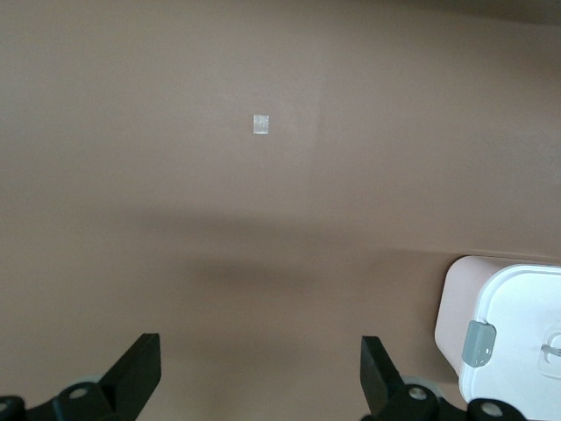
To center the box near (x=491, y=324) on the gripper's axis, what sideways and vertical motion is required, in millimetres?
303 right; 121 down
